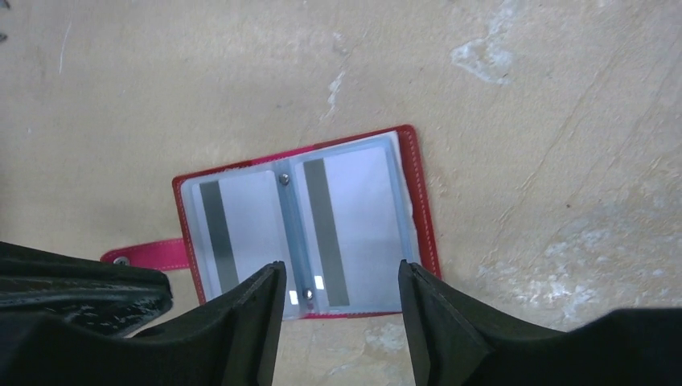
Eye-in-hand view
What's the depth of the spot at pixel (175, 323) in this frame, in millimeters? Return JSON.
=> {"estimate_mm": 82}
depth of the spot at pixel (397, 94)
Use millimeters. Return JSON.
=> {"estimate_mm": 194}
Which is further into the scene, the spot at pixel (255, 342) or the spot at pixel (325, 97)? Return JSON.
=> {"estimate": "spot at pixel (325, 97)"}
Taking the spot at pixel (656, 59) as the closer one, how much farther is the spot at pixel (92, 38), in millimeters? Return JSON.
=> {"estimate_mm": 76}
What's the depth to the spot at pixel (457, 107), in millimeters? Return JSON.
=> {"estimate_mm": 187}
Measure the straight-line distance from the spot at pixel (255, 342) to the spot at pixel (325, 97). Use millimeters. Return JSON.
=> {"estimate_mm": 151}
